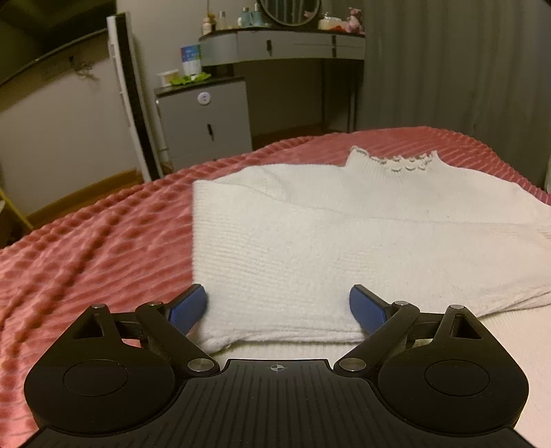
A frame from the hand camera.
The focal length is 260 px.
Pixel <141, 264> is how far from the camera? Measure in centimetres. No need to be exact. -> 19 cm.
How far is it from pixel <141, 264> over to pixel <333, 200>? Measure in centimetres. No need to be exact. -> 17 cm.
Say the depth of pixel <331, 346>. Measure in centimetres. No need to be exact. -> 12 cm.
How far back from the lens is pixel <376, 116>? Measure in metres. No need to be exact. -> 1.32 m.
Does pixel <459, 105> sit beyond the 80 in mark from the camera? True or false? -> False.
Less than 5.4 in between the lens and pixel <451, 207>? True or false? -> False.
